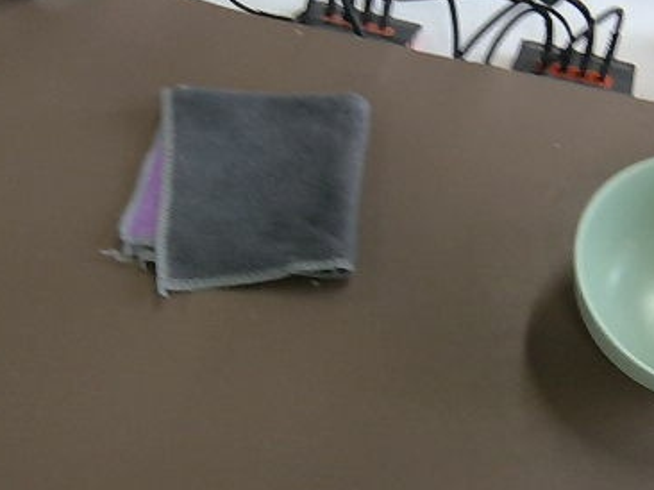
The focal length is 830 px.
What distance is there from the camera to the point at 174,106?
19.75 inches

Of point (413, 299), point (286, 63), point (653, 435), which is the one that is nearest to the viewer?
point (653, 435)

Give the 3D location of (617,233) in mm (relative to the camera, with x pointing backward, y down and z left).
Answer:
(-419, -6, -151)

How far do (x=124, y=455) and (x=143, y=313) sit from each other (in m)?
0.075

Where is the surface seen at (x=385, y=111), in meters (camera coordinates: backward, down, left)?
(-0.506, -0.082, -0.036)

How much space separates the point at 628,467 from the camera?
393 mm

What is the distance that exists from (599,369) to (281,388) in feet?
0.540

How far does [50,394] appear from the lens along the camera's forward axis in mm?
432

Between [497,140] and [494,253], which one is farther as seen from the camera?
[497,140]

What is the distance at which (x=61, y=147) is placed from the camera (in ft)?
1.660

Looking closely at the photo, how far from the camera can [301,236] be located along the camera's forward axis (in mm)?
456

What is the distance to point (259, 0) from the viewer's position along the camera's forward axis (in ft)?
2.285

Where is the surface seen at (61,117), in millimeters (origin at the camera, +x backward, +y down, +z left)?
(-517, -77, 159)

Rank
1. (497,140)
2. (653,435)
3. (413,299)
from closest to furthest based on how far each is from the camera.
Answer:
(653,435), (413,299), (497,140)

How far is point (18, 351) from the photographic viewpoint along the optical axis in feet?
1.460

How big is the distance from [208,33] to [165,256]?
16.8cm

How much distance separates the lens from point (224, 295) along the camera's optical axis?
452mm

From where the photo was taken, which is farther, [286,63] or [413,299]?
[286,63]

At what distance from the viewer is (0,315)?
456 mm

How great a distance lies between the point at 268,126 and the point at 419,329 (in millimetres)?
153

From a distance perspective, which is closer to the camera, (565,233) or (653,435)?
(653,435)

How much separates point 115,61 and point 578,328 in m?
0.328

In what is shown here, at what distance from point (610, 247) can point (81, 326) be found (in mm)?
281
